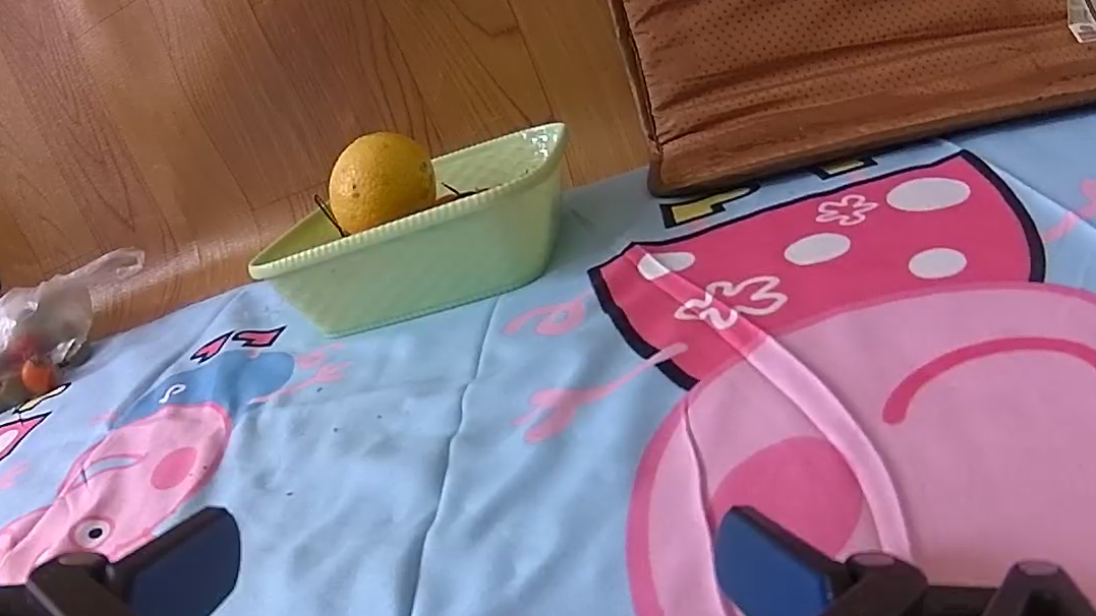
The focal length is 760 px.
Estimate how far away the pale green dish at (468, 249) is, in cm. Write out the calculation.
Actual span ≈ 15.2 cm
Edge pixels: (279, 290), (559, 194)
Span in pixels = sqrt((559 - 279)^2 + (290 - 194)^2) = 296 px
Distance = focal length * actual span / span in pixels = 760 * 15.2 / 296 = 39.0 cm
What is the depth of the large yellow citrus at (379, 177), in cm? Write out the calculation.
Actual span ≈ 6.1 cm
Edge pixels: (328, 195), (429, 160)
Span in pixels = sqrt((429 - 328)^2 + (195 - 160)^2) = 107 px
Distance = focal length * actual span / span in pixels = 760 * 6.1 / 107 = 43.3 cm
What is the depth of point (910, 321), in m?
0.22
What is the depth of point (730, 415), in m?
0.22
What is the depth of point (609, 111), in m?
0.54
